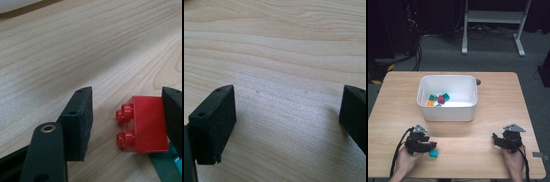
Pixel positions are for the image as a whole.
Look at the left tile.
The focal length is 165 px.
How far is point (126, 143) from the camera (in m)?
0.084
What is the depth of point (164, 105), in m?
0.091
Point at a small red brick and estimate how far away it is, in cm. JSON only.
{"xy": [145, 127], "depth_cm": 8.6}
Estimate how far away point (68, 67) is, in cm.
12.8
